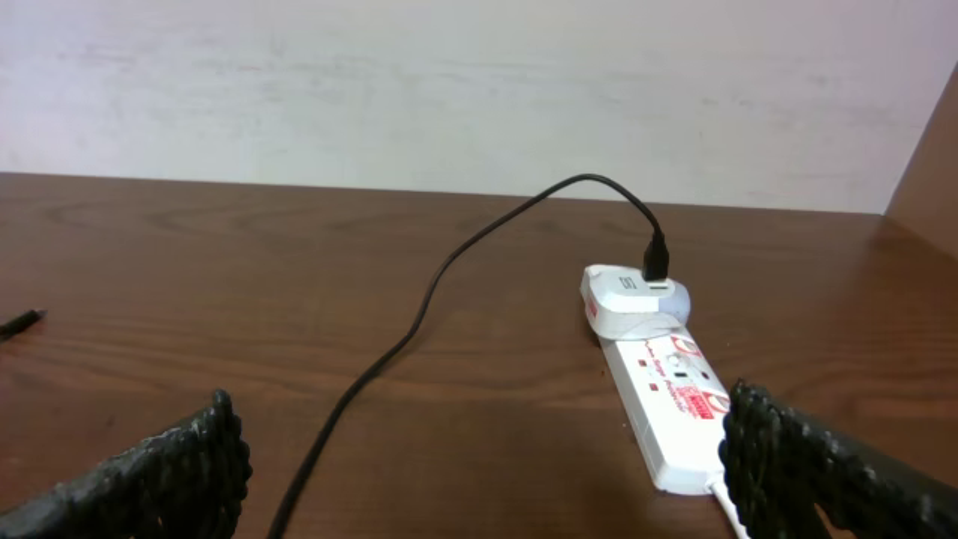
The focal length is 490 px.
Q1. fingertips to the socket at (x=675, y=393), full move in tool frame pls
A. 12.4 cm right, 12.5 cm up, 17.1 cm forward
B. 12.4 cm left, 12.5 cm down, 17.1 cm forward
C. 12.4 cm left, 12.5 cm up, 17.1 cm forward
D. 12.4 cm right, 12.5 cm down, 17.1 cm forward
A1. D.

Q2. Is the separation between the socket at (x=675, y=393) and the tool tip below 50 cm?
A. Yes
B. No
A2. A.

